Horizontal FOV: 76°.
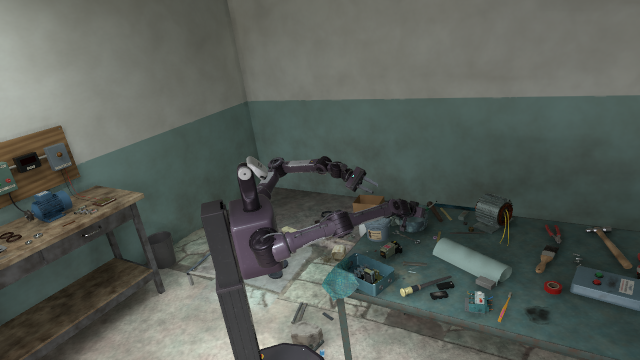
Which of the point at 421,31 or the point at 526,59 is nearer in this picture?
the point at 526,59

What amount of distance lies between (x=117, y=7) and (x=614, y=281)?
3813 millimetres

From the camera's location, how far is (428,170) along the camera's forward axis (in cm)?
400.8

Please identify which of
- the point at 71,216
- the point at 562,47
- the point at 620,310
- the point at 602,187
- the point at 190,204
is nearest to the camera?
the point at 620,310

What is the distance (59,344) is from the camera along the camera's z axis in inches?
106.80

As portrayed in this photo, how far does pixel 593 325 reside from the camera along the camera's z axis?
4.715ft

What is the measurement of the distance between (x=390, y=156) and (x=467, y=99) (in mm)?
944

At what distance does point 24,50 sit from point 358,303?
9.648ft

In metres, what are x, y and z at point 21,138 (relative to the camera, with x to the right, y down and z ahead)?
(-2.094, -0.291, 2.888)

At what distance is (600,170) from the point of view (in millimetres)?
3251

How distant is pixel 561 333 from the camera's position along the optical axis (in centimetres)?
142.4

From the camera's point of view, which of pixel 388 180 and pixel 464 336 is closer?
pixel 464 336

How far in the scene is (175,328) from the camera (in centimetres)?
295.2

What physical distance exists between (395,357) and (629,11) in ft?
9.080

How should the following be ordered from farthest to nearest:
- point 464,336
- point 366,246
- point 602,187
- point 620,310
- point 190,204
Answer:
1. point 190,204
2. point 602,187
3. point 464,336
4. point 366,246
5. point 620,310

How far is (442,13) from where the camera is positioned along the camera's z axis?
11.131 feet

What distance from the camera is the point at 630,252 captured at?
1777 millimetres

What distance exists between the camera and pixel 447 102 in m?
3.657

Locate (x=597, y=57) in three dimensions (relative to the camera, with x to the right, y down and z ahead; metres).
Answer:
(2.007, -0.886, 2.978)

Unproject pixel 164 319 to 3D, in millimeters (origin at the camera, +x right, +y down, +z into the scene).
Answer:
(-1156, 1037, 3061)

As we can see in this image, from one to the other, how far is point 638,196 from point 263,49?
3661 millimetres

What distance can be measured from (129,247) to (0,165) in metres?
1.263

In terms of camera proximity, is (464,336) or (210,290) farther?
(210,290)
